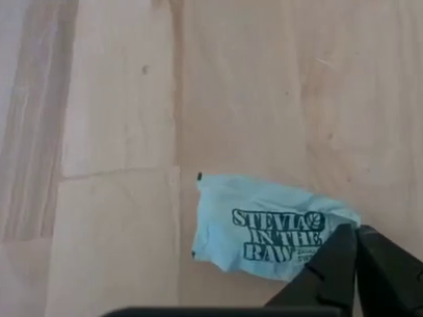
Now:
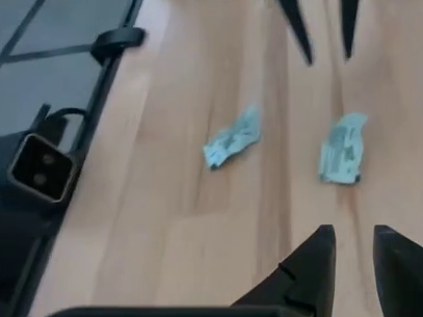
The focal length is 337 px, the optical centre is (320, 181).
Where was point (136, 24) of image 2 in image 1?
out of view
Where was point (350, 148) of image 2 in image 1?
out of view
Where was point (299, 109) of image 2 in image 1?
out of view
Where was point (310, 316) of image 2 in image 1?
on the gripper
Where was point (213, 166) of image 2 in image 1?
out of view
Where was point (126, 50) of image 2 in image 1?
out of view
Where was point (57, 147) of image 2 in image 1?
out of view
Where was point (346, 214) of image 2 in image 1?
[173, 22]
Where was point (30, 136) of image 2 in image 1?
out of view
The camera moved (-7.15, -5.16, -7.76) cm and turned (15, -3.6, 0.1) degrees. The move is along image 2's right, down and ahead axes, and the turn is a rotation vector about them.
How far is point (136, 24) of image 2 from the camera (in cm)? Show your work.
Same point in image 1: out of view, so can't triangulate
Estimated depth ≈ 39.5 cm
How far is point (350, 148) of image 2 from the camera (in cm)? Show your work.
Same point in image 1: out of view, so can't triangulate
Estimated depth ≈ 25.7 cm
